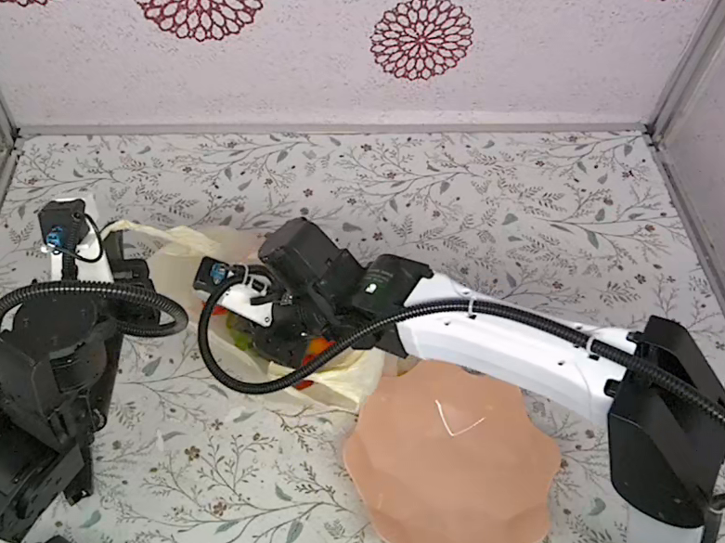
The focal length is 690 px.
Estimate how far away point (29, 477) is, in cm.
47.9
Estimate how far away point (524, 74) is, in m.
1.203
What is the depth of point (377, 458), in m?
0.849
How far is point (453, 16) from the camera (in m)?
1.115
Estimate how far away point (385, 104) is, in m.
1.256
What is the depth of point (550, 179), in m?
1.170
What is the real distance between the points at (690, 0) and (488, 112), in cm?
36.0
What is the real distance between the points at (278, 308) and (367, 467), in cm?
25.8
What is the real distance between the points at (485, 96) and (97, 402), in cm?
93.4
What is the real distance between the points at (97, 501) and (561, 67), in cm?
97.6
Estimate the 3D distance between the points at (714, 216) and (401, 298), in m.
0.812
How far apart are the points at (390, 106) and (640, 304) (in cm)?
52.5
